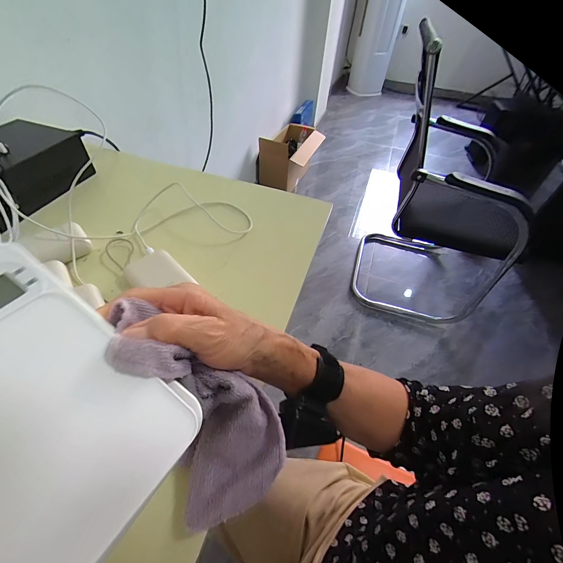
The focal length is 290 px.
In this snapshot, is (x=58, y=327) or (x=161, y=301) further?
(x=161, y=301)

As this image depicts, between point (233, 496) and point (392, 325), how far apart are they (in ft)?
3.830

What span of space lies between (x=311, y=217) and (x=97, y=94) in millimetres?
1048

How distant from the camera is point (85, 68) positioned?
103.7 centimetres

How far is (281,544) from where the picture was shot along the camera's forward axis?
1.398ft

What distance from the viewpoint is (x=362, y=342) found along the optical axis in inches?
46.72

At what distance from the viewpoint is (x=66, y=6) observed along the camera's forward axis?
2.995 ft

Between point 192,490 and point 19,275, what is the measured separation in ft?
0.665

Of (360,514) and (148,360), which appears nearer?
(148,360)

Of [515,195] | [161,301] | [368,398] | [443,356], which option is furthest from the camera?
[443,356]

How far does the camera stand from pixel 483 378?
1117 millimetres

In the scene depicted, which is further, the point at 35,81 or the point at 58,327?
the point at 35,81

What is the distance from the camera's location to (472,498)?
20.4cm

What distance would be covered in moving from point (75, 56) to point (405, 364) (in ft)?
5.383

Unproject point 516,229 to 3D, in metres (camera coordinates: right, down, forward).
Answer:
(0.712, -0.158, 0.876)

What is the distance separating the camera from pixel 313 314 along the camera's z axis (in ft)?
4.147

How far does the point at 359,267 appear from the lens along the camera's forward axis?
1.479 m

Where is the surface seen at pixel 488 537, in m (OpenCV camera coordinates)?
(0.138, 0.171, 0.193)

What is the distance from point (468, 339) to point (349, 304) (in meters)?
0.521

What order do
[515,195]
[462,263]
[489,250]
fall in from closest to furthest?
[515,195] < [489,250] < [462,263]

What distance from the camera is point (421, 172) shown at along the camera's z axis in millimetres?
861

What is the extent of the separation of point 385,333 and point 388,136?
201.3 cm

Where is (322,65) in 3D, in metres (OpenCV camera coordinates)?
(0.297, -1.558, 2.085)
